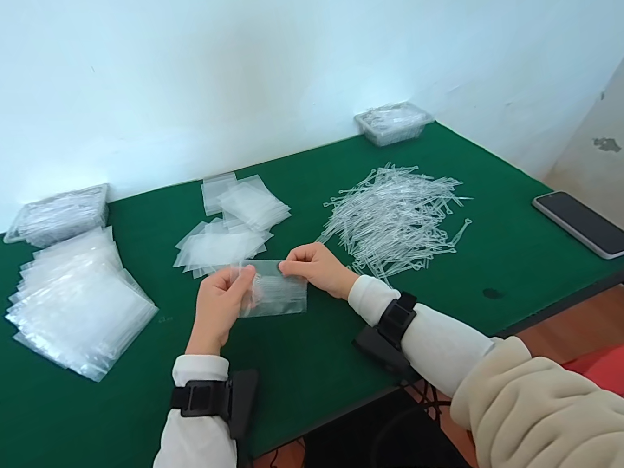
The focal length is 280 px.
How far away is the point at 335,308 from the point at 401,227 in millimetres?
200

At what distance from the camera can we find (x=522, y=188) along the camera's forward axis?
57.2 centimetres

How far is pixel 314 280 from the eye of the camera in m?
0.414

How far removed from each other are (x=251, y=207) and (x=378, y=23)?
742 millimetres

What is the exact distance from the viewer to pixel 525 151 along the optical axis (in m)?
1.130

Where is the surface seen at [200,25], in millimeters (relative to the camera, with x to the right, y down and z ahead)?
(-303, -566, 753)

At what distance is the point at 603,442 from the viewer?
20.6 centimetres

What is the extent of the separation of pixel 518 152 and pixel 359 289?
3.760 feet

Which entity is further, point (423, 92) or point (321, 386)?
point (423, 92)

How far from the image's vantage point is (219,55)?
2.526ft

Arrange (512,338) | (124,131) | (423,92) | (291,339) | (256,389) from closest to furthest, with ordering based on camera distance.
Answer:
(512,338) < (256,389) < (291,339) < (124,131) < (423,92)

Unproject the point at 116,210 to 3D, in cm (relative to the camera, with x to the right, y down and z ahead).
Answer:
(-44.2, -5.3, 62.9)

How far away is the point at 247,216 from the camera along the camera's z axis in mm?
593

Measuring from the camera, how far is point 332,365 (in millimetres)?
489

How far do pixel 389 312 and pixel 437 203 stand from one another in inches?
12.26

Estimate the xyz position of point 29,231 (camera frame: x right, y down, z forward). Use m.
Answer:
(-0.565, -0.005, 0.556)

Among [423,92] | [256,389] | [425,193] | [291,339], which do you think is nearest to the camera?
[256,389]

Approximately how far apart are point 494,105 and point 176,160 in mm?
1080

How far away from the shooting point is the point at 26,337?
15.12 inches

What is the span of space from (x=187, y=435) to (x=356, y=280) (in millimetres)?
270

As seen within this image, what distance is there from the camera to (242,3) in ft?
2.475

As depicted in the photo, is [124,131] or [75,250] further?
[124,131]

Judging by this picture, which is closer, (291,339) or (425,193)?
(291,339)
